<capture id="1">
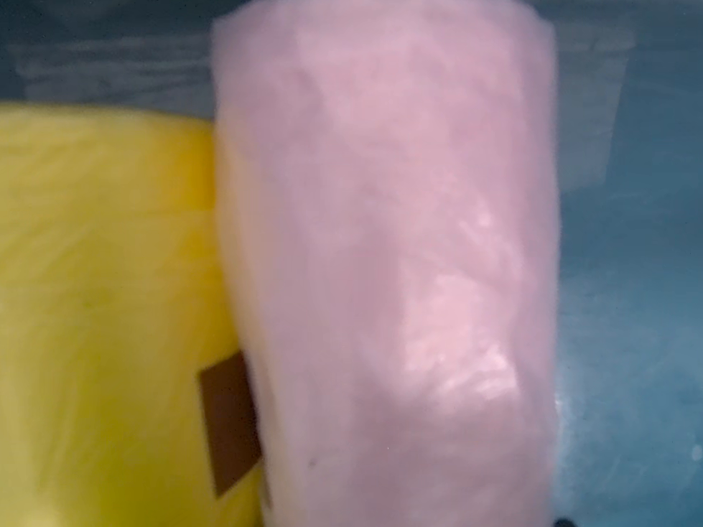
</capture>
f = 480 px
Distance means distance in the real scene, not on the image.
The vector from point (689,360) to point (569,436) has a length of 3.3 cm.
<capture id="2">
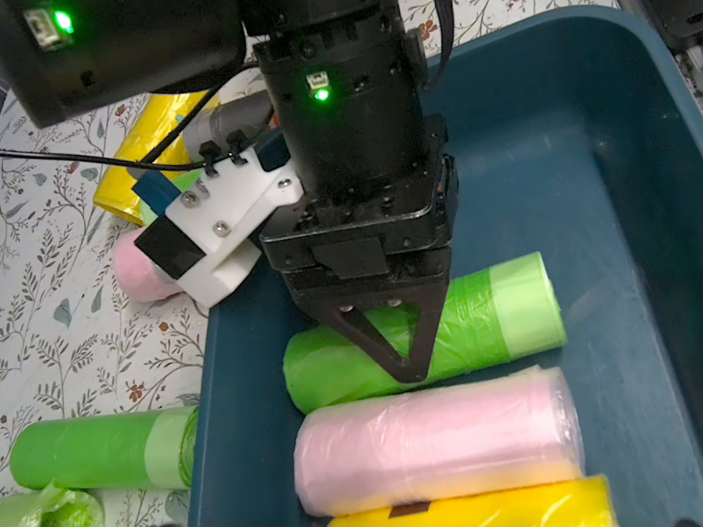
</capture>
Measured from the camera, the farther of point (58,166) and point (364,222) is point (58,166).
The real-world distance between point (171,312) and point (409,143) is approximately 27.3 cm.
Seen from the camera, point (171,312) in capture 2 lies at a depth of 39.3 cm.
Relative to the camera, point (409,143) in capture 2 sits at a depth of 18.2 cm.
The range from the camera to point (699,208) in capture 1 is 9.6 cm.
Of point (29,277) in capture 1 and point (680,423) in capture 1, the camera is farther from point (680,423) in capture 1.
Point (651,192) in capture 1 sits 9.5 cm from the camera.
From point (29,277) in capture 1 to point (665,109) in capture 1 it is 11.0 cm.
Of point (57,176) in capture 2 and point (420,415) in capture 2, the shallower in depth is point (420,415) in capture 2.
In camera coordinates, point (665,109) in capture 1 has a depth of 9.2 cm.
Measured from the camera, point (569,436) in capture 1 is 10.5 cm away.
